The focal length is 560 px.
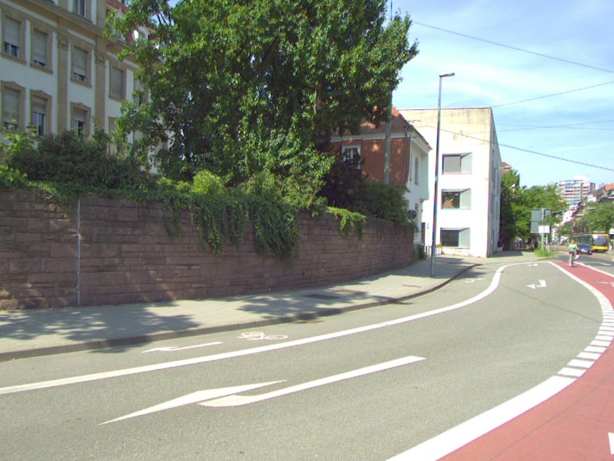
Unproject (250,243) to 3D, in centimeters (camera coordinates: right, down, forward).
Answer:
(-154, 34, 1515)

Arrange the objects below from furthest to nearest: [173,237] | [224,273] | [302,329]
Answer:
[224,273] > [173,237] > [302,329]

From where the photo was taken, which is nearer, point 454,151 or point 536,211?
point 454,151

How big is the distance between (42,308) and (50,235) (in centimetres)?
142

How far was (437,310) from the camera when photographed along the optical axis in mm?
13921

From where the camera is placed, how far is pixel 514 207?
8525 cm

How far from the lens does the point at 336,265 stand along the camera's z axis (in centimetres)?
1983

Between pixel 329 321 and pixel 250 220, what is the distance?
442 cm

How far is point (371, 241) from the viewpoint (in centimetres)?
2418

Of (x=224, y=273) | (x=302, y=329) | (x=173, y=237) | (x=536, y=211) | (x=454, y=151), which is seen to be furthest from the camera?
(x=536, y=211)

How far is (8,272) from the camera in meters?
10.2

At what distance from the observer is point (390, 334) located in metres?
10.0

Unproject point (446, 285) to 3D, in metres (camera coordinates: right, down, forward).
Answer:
(5.20, 2.00, 22.30)

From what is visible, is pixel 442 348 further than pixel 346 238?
No

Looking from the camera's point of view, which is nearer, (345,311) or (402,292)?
(345,311)

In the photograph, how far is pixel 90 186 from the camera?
1147 cm

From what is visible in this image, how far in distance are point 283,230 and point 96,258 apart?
579cm

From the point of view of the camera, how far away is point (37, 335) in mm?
8191

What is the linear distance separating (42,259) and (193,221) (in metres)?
3.71

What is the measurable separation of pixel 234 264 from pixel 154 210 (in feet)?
9.55

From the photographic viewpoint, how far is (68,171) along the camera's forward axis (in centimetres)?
1150

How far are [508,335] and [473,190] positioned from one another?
48.3 m

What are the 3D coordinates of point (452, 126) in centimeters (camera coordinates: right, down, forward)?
(1368, -957, 5717)
